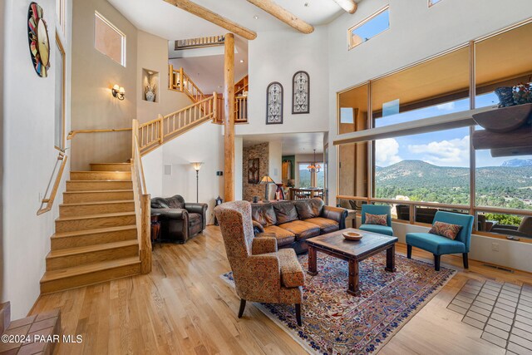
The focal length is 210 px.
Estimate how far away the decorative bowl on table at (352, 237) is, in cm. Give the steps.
Endpoints: (342, 235), (362, 236)
Actual span ≈ 29.8 cm
Span in the image = √((362 − 342)² + (236 − 235)²) = 20 px
Distance from the camera = focal length × actual span / span in the image = 210 × 29.8 / 20 = 312.9 cm
